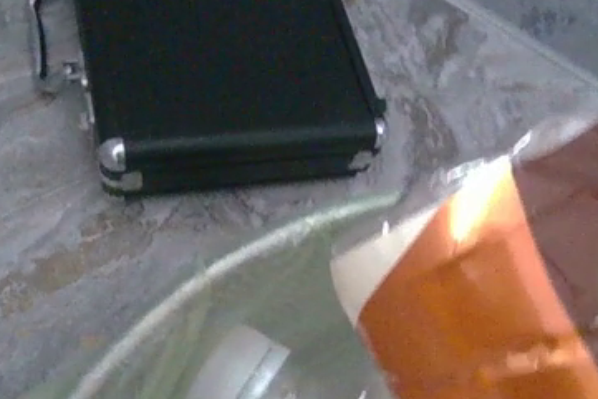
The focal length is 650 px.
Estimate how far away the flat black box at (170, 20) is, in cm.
51.3
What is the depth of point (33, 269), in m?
0.433
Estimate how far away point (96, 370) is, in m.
0.137
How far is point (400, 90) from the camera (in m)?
0.577
